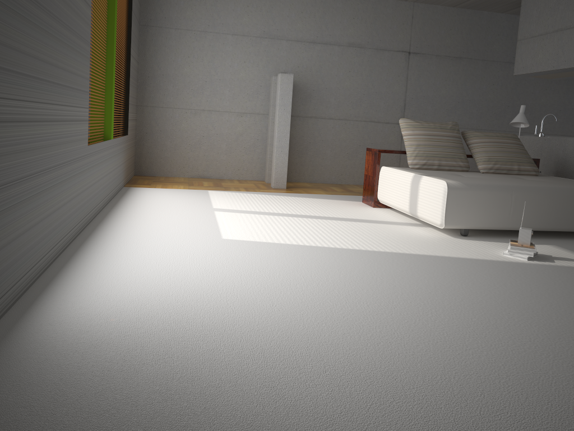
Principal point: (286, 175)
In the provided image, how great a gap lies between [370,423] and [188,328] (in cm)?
96

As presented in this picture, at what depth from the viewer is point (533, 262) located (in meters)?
3.85

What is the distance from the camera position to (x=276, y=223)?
4704 mm

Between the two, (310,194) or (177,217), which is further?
(310,194)

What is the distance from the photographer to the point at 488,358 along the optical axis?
82.8 inches

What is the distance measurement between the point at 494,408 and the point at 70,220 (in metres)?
2.88

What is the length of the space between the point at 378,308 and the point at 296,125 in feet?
19.1

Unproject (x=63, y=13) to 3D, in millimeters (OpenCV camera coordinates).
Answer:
(-1359, -982, 3007)

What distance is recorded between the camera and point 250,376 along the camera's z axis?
6.00ft

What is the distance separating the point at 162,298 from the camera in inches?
100

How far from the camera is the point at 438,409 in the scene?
1690 millimetres

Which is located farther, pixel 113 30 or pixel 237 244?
pixel 113 30

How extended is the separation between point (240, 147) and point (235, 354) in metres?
6.23

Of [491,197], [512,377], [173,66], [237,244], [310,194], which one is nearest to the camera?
[512,377]

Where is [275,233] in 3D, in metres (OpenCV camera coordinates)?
(-0.10, 0.50, 4.28)

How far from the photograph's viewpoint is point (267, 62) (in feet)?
26.3

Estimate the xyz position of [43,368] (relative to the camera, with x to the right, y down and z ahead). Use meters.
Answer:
(-0.88, 0.69, 1.79)

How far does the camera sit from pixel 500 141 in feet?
20.1

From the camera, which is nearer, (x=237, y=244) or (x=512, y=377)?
(x=512, y=377)

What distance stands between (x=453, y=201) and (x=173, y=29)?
5.19 meters

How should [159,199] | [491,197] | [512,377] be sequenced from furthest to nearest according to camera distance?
1. [159,199]
2. [491,197]
3. [512,377]

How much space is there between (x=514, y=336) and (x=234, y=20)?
21.8ft

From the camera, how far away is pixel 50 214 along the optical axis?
9.62 ft
